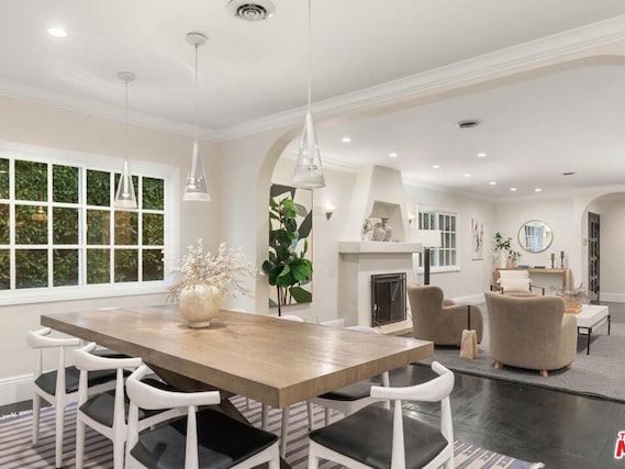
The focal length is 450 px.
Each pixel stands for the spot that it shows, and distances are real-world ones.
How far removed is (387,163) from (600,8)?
448 cm

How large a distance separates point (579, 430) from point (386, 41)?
117 inches

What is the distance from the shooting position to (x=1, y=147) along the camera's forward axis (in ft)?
11.7

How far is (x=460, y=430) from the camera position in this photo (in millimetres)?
3176

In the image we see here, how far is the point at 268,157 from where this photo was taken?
179 inches

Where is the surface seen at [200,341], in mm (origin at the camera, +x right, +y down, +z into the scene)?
(-564, 537, 2253)

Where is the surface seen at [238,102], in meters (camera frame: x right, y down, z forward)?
(-0.66, -1.18, 3.99)

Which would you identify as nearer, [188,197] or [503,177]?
[188,197]

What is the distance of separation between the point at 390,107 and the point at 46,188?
3011mm

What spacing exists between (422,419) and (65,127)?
12.5 feet

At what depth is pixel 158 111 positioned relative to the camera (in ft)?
14.0

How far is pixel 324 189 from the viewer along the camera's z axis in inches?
253

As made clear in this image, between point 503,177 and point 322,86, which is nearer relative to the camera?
point 322,86

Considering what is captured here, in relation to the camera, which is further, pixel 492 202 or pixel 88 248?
pixel 492 202

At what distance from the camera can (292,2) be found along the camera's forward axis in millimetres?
2345

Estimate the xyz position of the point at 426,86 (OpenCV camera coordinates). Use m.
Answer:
(0.85, -1.10, 3.30)

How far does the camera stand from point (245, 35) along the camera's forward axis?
2.72 m

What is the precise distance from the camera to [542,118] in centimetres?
444

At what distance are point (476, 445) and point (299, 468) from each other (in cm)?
120

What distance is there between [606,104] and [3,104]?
5.15 meters

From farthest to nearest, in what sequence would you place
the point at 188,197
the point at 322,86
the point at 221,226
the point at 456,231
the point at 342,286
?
the point at 456,231
the point at 342,286
the point at 221,226
the point at 322,86
the point at 188,197

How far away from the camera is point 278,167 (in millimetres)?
5774

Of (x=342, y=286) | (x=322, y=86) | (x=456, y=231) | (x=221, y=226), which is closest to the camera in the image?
(x=322, y=86)
